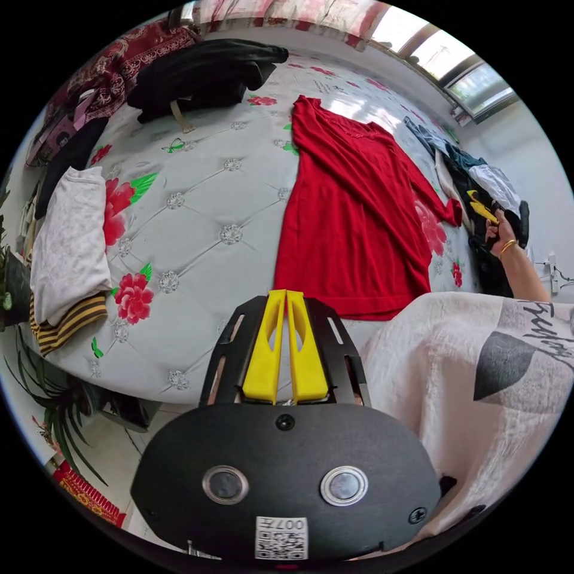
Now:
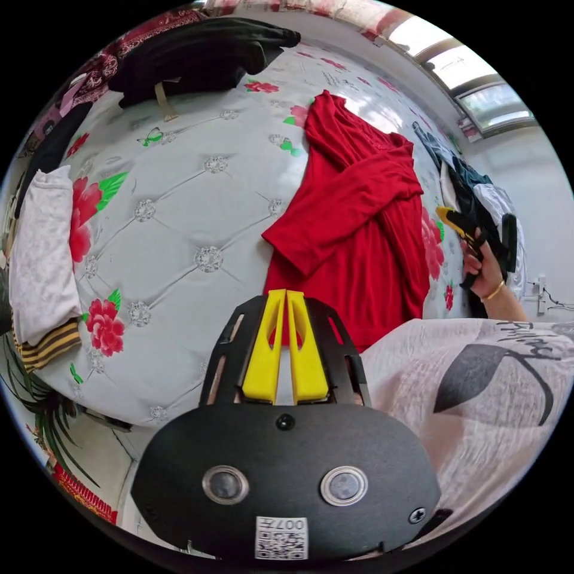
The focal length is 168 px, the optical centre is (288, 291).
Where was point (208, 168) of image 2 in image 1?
[226, 168]
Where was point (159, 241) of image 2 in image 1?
[189, 222]
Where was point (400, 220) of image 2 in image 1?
[395, 200]
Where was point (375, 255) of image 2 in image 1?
[374, 230]
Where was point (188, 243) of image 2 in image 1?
[213, 223]
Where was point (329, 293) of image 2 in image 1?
[334, 260]
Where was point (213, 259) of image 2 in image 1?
[234, 234]
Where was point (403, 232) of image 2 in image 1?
[398, 210]
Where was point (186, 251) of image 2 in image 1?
[212, 229]
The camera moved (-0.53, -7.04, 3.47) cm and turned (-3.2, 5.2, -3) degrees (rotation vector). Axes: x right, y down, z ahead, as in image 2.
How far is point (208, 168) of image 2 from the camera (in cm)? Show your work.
In image 1: (226, 168)
Lens distortion: too large to triangulate
Estimated depth ≈ 20.5 cm
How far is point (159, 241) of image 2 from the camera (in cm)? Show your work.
In image 1: (189, 222)
Lens distortion: too large to triangulate
Estimated depth ≈ 18.8 cm
